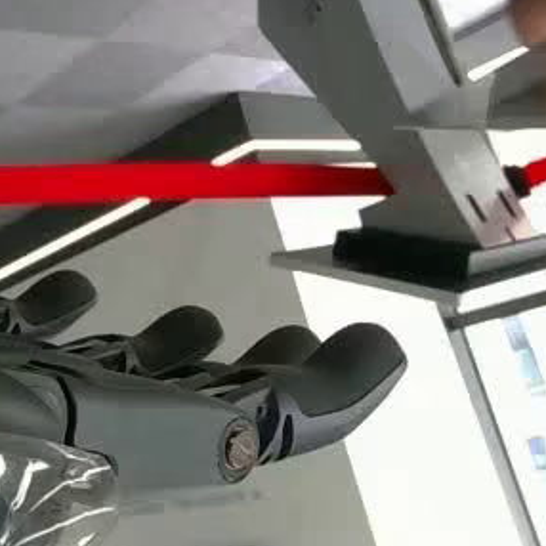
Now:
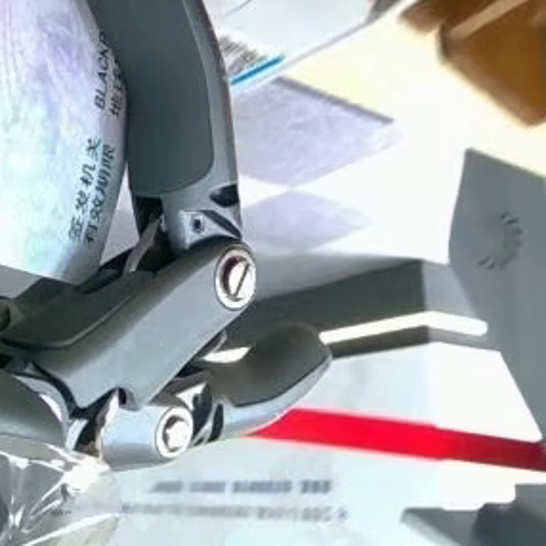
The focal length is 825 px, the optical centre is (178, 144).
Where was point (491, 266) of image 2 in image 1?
[301, 23]
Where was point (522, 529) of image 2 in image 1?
[375, 241]
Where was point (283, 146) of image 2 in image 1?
out of view
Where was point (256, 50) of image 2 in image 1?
out of view
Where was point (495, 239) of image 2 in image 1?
out of view
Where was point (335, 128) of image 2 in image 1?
out of view
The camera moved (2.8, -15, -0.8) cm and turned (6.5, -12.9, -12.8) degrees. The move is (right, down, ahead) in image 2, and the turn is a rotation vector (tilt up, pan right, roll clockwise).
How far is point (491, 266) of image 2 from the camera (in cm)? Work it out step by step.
In image 1: (301, 23)
Lens distortion: small
Without the rotation = (301, 23) rotated by (-6.5, 12.9, 12.8) degrees = (513, 166)
Shift in y = 166 - 266 = -100 px
Pixels from centre = 166 - 144 = 22 px
Depth = (focal length × move down - pixels from centre × move ahead) / shift = (825 × (-15) - 22 × (-0.8)) / (-100) = (-12375 - (-17.6)) / (-100) = -12357.4 / (-100) = 123.6 cm
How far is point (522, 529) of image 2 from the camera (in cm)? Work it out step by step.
In image 1: (375, 241)
Lens distortion: small
Without the rotation = (375, 241) rotated by (-6.5, 12.9, 12.8) degrees = (551, 418)
Shift in y = 418 - 529 = -111 px
Pixels from centre = 418 - 144 = 274 px
Depth = (focal length × move down - pixels from centre × move ahead) / shift = (825 × (-15) - 274 × (-0.8)) / (-111) = (-12375 - (-219.2)) / (-111) = -12155.8 / (-111) = 109.5 cm
